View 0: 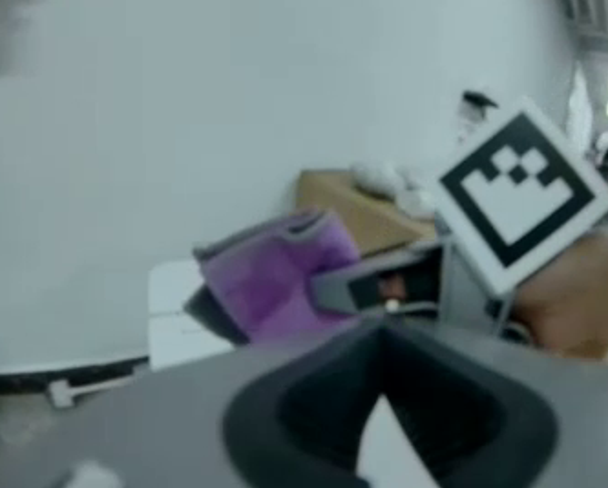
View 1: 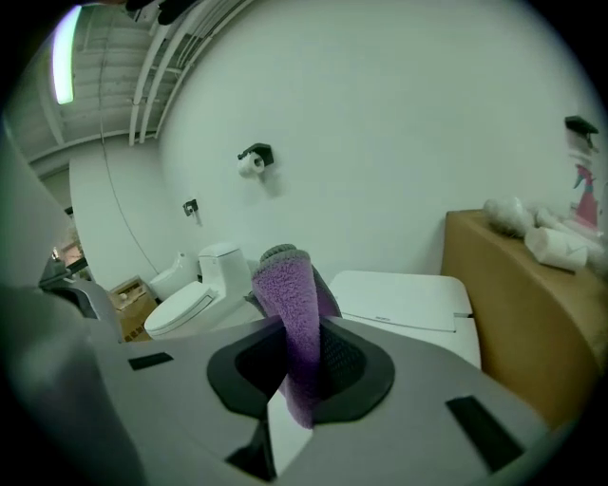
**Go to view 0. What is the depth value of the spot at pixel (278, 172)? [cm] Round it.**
77 cm

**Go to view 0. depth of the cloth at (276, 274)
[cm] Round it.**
21 cm

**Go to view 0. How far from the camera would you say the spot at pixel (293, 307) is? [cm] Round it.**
22 cm

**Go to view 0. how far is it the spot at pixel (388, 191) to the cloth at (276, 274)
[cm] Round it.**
51 cm

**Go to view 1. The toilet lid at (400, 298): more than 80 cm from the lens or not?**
no

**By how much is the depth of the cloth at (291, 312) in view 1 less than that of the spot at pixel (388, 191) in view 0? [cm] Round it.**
56 cm

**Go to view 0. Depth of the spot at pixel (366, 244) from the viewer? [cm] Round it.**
58 cm

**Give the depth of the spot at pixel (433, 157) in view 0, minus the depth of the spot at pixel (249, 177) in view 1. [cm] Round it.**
43 cm

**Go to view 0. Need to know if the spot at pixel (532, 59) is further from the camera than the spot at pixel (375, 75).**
yes

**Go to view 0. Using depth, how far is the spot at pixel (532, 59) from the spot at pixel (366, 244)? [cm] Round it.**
216 cm

